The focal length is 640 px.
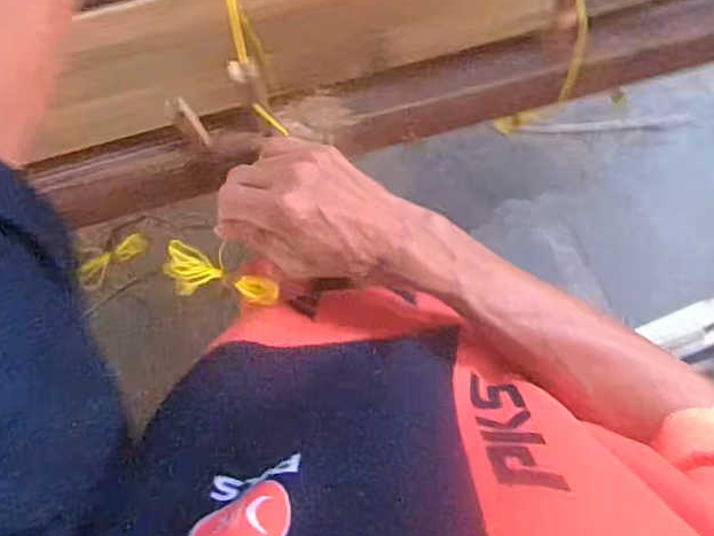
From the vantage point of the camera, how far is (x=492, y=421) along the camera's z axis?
331mm

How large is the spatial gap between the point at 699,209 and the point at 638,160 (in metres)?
0.175

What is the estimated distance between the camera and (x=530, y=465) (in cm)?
28.3

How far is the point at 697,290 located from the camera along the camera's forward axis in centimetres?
136.4

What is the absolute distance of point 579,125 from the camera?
1.226 metres

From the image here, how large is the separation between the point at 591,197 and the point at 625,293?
0.245m

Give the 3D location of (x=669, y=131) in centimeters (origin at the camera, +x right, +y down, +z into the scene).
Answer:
(61.0, -26.6, 126.1)

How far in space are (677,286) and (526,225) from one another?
1.211ft

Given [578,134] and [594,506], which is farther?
[578,134]

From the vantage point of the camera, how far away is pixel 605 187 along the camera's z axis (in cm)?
128.9

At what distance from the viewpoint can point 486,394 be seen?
0.370m

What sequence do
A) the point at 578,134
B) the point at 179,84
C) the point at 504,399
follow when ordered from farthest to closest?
the point at 578,134 > the point at 179,84 > the point at 504,399

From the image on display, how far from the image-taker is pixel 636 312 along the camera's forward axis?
54.58 inches

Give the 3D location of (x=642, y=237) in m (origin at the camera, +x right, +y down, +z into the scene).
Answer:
(0.595, -0.065, 1.346)

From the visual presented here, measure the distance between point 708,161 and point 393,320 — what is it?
1.128 meters

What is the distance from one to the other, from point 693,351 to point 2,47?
1.389 meters

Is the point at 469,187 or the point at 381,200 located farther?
the point at 469,187

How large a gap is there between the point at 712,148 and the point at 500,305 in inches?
44.35

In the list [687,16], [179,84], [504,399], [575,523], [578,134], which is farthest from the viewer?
[578,134]

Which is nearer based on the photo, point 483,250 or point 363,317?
point 483,250

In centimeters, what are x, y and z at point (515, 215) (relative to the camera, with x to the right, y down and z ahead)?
(31.7, -10.6, 128.6)

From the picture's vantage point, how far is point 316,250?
356mm

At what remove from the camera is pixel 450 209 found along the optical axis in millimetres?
1280
